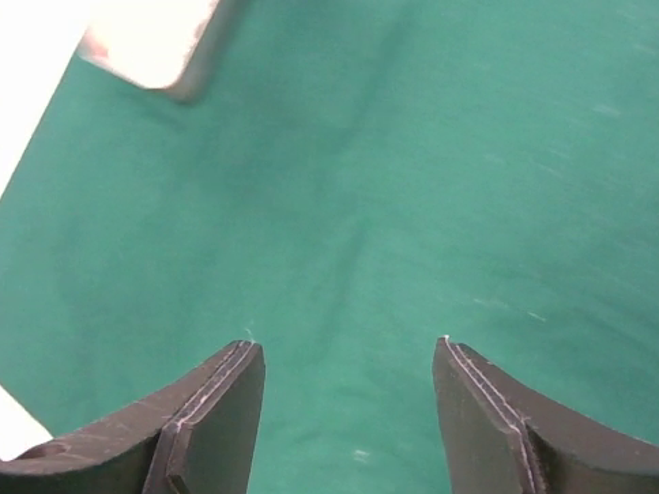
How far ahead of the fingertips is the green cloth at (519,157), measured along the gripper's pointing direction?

About 17.1 cm.

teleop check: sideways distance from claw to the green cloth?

Probably 10.2 cm to the right.

